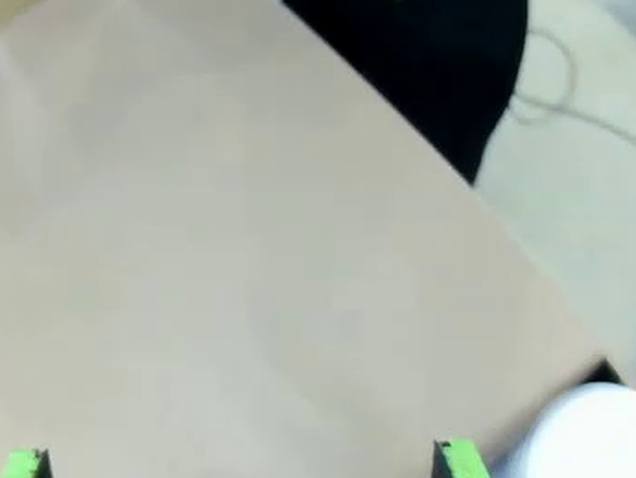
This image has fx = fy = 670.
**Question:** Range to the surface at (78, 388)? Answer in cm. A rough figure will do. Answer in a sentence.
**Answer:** From the lens, the surface at (78, 388) is about 50 cm away.

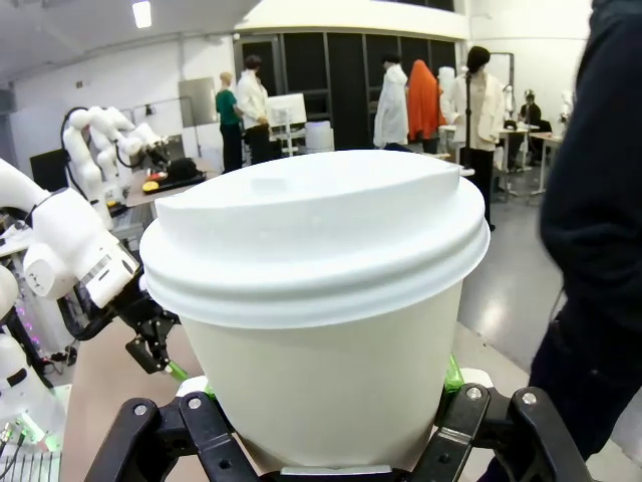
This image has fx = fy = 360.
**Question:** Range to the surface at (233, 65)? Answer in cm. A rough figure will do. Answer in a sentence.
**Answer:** From the lens, the surface at (233, 65) is about 556 cm away.

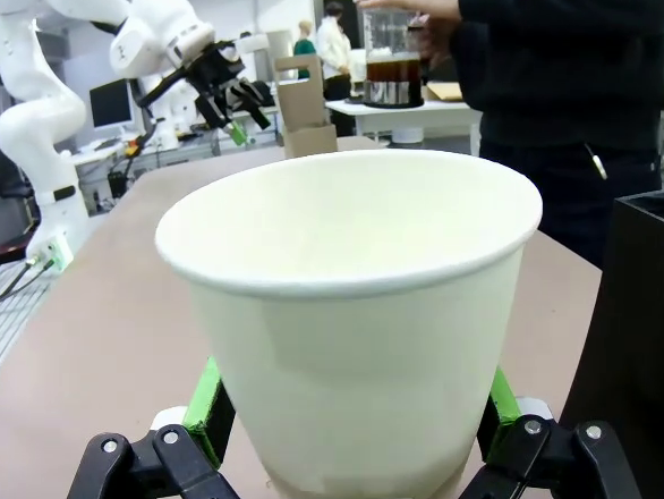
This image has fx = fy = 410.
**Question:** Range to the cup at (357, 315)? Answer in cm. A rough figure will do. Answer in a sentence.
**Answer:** From the lens, the cup at (357, 315) is about 6 cm away.

